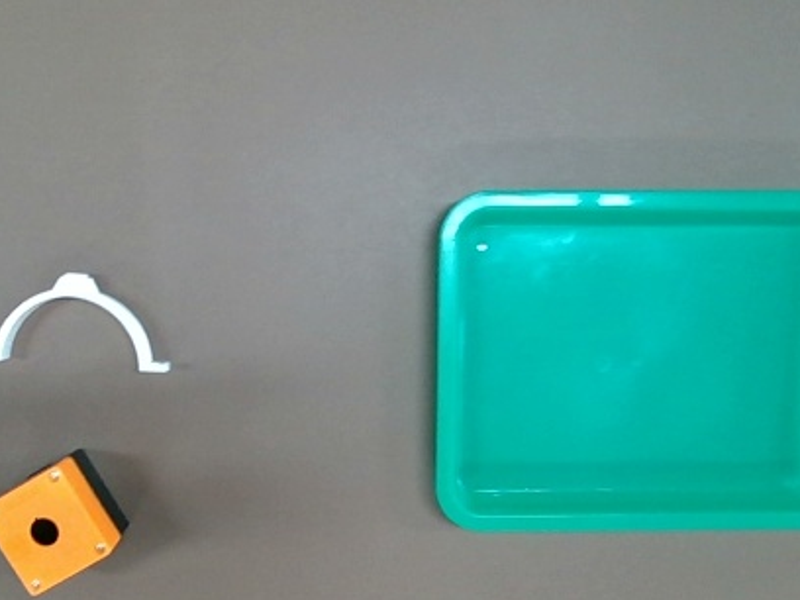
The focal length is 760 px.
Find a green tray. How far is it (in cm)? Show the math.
Position in the image: (651, 353)
Edges: (655, 193), (655, 528)
Apparent size = 528 - 193 = 335 px
Actual size ~ 25.9 cm
Depth = focal length * actual size / apparent size = 760 * 25.9 / 335 = 58.8 cm
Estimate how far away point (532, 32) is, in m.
0.57
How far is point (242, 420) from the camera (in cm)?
61.6
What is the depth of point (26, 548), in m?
0.56
